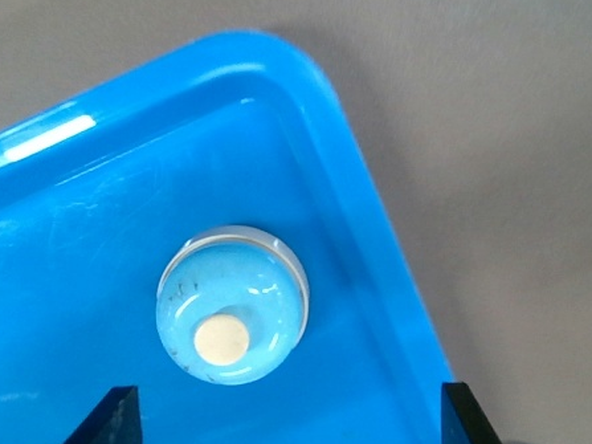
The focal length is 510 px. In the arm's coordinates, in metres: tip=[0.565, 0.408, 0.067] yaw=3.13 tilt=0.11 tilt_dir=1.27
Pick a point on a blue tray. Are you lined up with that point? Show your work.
Blue tray: at (39, 237)
Going straight down, the gripper lands at: (298, 335)
Error right in the picture ~ -0.114 m
Error up in the picture ~ 0.034 m
Picture right, in the arm's axes = (cos(yaw), sin(yaw)) = (cos(3.13), sin(3.13)) = (-1.000, 0.012)
Picture up, in the arm's axes = (-sin(yaw), cos(yaw)) = (-0.012, -1.000)
Move = error right * picture right + error up * picture up = -0.114 * (-1.000, 0.012) + 0.034 * (-0.012, -1.000) = (0.114, -0.035) m
New position = tip + move = (0.565, 0.408) + (0.114, -0.035) = (0.679, 0.373) m
Distance to move = sqrt(0.114**2 + (-0.035)**2) = 0.119 m
Lined up (within 0.02 m)? 0.119 >= 0.02, so no
